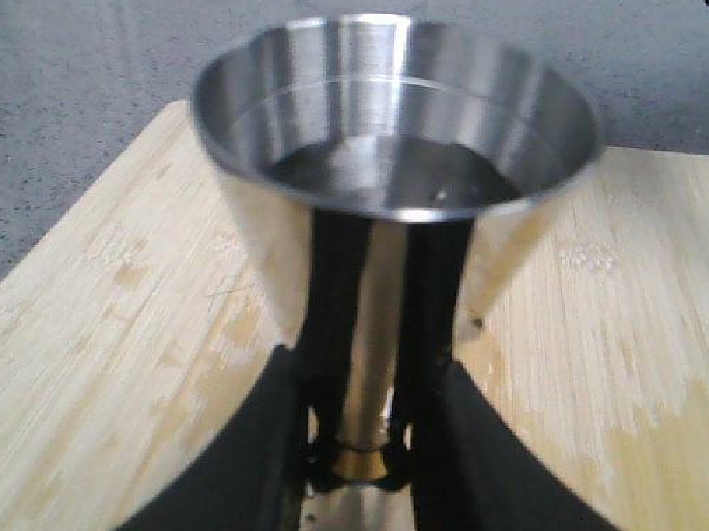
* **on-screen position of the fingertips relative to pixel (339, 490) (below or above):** above
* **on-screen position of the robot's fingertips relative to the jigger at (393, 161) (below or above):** below
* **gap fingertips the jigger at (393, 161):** 0.041 m
